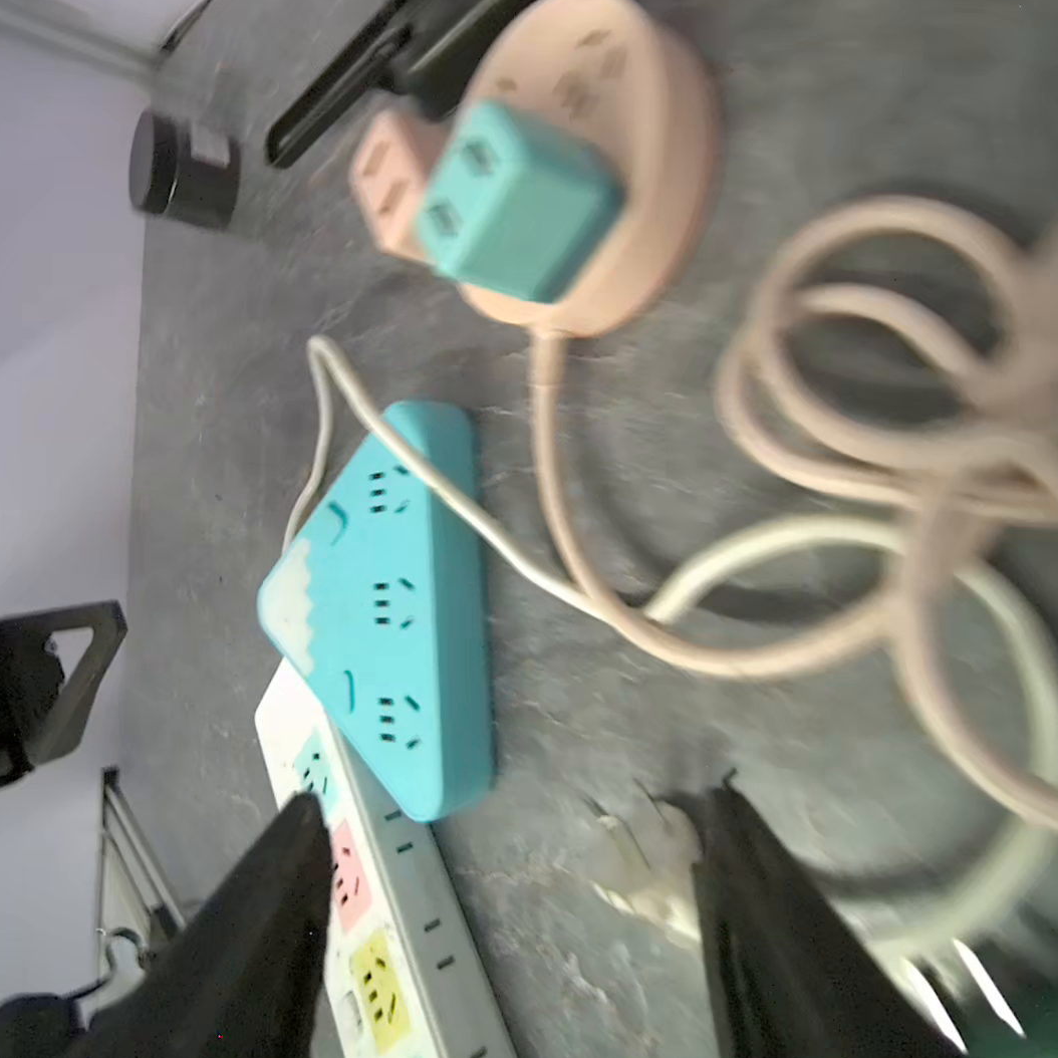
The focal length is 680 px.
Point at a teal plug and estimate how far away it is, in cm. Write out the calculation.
Location: (527, 196)
Edges: (435, 168), (594, 249)
Span in pixels = sqrt((594 - 435)**2 + (249 - 168)**2) = 178 px
True span ~ 5.0 cm
Distance = focal length * true span / span in pixels = 680 * 5.0 / 178 = 19.1 cm
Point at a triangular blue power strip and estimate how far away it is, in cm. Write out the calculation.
Location: (373, 588)
Edges: (313, 512), (492, 741)
Span in pixels = sqrt((492 - 313)**2 + (741 - 512)**2) = 291 px
True span ~ 11.9 cm
Distance = focal length * true span / span in pixels = 680 * 11.9 / 291 = 27.8 cm
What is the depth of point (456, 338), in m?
0.295
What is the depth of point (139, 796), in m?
0.641
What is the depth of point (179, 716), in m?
0.557
